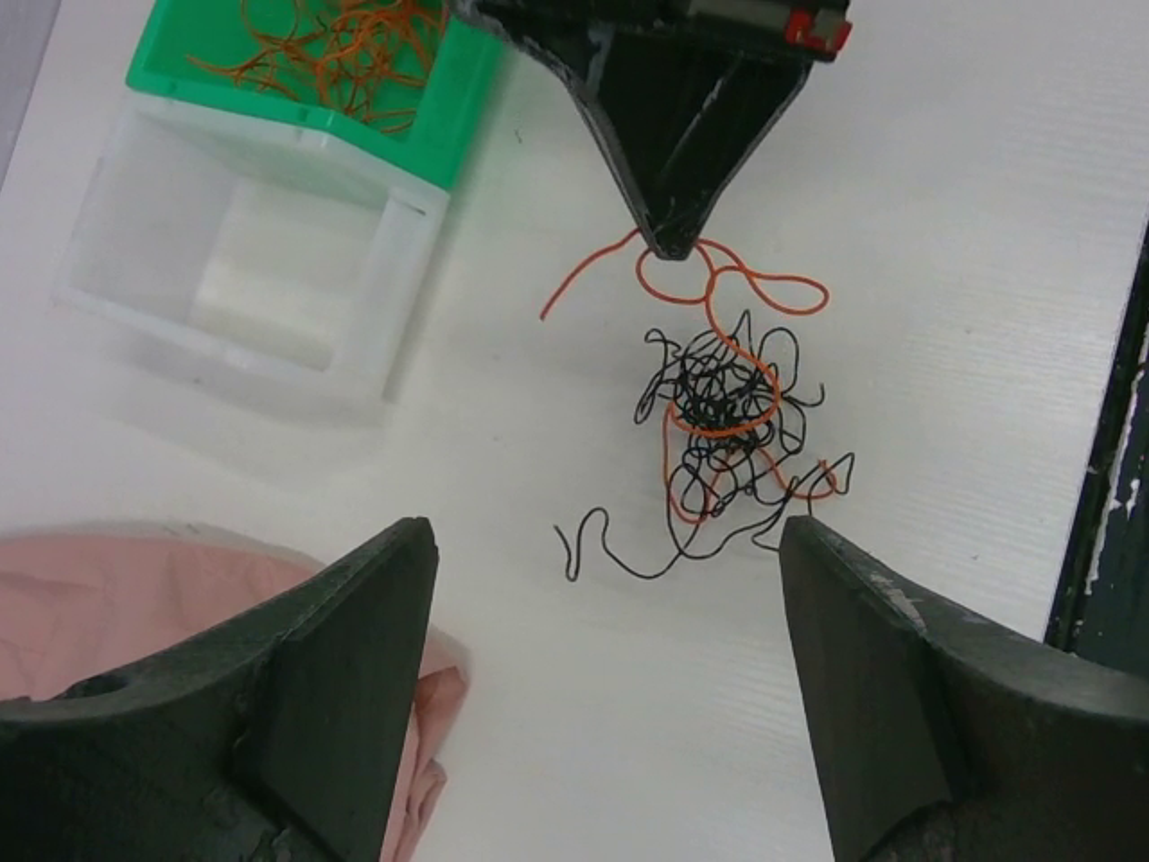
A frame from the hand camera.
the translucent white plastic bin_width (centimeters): 11.9
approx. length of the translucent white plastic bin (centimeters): 18.5
